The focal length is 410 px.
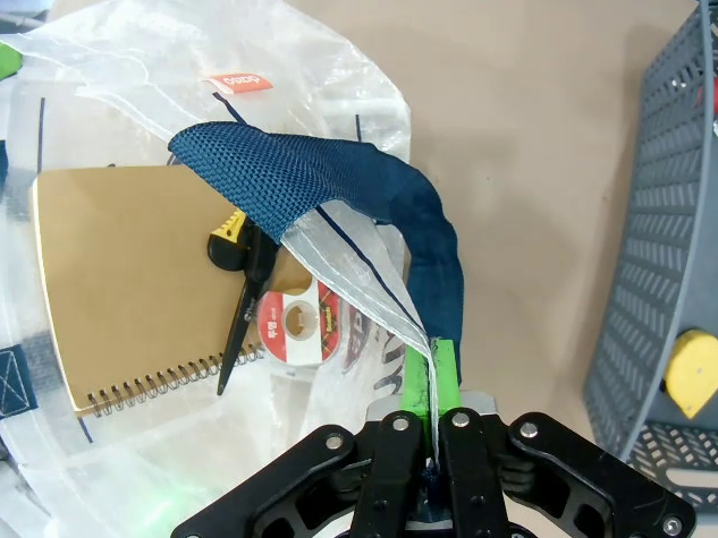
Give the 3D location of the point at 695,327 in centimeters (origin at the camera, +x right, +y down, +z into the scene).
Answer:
(19.9, 3.3, 18.5)

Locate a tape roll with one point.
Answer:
(297, 325)

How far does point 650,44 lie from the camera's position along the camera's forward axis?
0.604 ft

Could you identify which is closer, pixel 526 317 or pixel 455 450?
pixel 455 450

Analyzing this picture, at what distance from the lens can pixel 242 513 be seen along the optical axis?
75mm

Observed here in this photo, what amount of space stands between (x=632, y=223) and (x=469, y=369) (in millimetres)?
129

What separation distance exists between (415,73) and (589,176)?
11.9cm

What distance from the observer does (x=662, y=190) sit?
155mm

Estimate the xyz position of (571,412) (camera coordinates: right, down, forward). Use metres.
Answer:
(0.133, 0.089, 0.224)

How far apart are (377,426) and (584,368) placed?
176mm

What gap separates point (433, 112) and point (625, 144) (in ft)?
0.38

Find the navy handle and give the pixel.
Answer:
(338,179)

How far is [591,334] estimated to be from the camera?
217mm

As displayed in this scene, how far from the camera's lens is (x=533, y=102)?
0.21 meters

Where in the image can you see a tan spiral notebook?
(134, 281)

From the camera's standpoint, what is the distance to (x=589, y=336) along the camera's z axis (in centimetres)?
21.7

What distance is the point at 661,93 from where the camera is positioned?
158 millimetres

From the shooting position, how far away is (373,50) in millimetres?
235

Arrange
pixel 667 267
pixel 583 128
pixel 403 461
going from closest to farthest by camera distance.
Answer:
pixel 403 461, pixel 667 267, pixel 583 128

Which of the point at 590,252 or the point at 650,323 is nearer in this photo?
the point at 650,323
